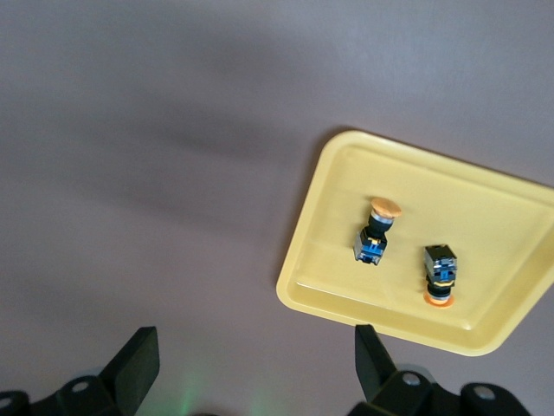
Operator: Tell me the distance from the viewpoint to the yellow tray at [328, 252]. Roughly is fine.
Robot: Around 0.46 metres.
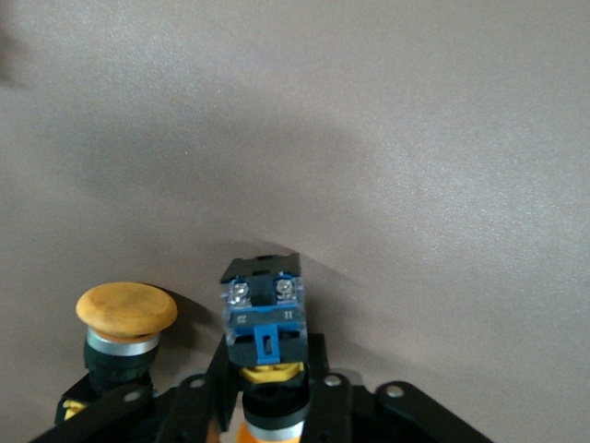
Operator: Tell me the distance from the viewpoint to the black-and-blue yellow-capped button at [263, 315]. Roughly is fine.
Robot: Around 0.12 metres.
